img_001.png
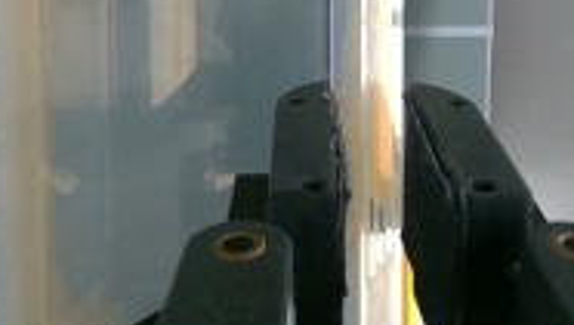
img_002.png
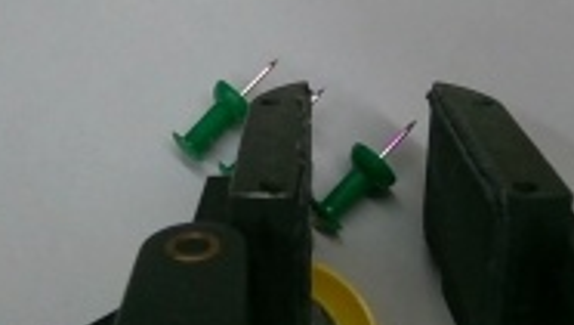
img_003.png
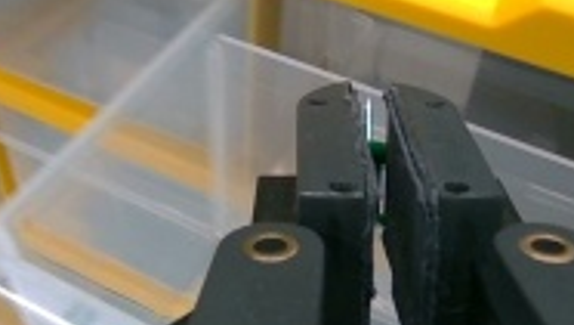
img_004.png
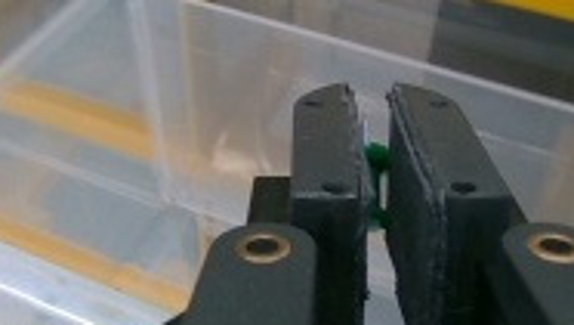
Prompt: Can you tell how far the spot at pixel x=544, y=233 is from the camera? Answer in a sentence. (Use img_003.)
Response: Seen from the camera, the spot at pixel x=544, y=233 lies at a depth of 7.3 cm.

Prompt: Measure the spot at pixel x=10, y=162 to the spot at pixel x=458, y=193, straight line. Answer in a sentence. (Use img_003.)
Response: The estimated distance from the spot at pixel x=458, y=193 to the spot at pixel x=10, y=162 is 25.5 cm.

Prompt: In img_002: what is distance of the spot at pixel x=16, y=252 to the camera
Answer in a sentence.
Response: The distance between the lens and the spot at pixel x=16, y=252 is 11.2 cm.

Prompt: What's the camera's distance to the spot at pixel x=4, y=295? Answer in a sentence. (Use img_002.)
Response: In camera coordinates, the spot at pixel x=4, y=295 has a depth of 10.9 cm.

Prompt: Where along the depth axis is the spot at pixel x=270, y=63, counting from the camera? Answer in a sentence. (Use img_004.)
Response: The photo places the spot at pixel x=270, y=63 at a depth of 14.6 cm.

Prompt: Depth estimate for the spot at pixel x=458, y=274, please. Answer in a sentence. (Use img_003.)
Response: In camera coordinates, the spot at pixel x=458, y=274 has a depth of 8.0 cm.

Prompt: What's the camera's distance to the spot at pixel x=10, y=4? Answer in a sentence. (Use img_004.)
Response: The camera's distance to the spot at pixel x=10, y=4 comes out to 21.1 cm.

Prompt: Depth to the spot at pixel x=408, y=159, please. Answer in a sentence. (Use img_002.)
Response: The range from the camera to the spot at pixel x=408, y=159 is 11.4 cm.

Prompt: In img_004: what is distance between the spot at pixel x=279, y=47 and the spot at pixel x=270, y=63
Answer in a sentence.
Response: The straight-line distance between the spot at pixel x=279, y=47 and the spot at pixel x=270, y=63 is 0.6 cm.

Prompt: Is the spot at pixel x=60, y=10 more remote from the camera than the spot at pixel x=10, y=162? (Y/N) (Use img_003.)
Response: N.

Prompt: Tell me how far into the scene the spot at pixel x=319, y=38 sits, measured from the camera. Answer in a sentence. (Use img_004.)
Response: The camera is separated from the spot at pixel x=319, y=38 by 13.3 cm.

